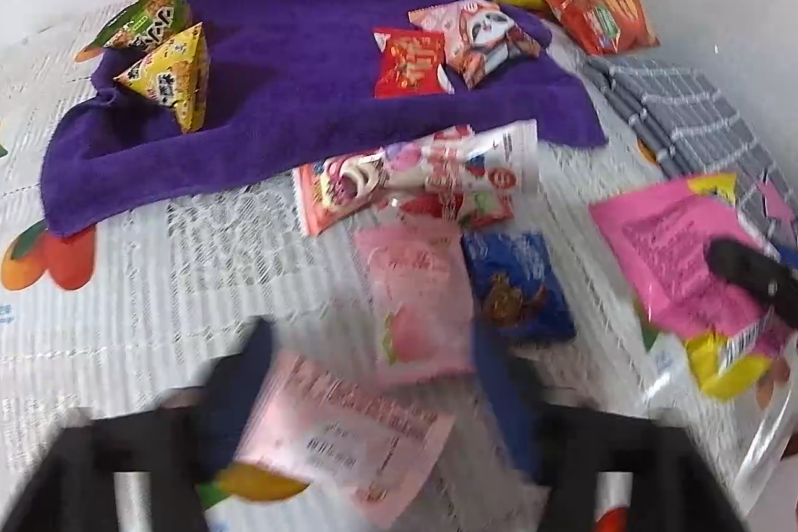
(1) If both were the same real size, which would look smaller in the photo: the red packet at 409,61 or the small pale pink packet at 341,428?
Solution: the red packet
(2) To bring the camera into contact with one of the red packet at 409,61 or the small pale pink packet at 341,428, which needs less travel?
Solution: the small pale pink packet
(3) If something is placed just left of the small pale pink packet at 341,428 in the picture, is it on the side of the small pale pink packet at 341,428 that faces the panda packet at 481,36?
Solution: no
